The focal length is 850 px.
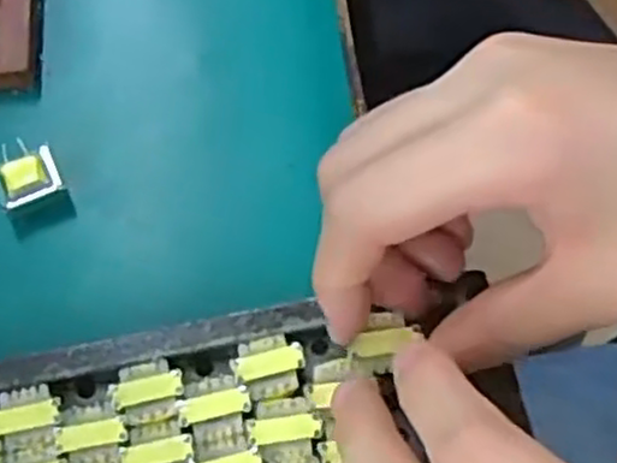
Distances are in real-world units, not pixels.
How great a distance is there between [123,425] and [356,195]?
0.090m

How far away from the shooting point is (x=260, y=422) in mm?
229

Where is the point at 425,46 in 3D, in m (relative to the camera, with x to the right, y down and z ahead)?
(0.081, -0.129, 0.599)

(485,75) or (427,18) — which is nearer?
(485,75)

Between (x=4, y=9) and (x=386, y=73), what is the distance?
345 mm

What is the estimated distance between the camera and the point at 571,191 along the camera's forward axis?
0.189m

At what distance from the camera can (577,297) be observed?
20.7cm

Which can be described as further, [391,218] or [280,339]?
[280,339]

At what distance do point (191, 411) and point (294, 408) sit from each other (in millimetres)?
28

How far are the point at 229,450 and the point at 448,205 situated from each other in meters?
0.091

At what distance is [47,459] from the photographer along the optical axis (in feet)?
0.737

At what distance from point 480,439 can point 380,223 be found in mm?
56

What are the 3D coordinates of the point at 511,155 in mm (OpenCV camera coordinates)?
(43, -16, 185)

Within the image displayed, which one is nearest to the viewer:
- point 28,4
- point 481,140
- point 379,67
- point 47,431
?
point 481,140

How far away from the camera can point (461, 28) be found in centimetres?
60.3

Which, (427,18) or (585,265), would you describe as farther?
(427,18)

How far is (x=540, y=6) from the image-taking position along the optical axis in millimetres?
620

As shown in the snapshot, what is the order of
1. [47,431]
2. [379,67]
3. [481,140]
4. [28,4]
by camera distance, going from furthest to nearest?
[379,67] > [28,4] > [47,431] > [481,140]

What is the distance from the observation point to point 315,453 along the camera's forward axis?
22.7 centimetres

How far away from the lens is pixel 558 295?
208 millimetres

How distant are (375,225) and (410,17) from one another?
0.435 m

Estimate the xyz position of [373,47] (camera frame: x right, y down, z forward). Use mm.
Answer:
(45, -128, 596)

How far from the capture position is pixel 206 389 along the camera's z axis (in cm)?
23.4
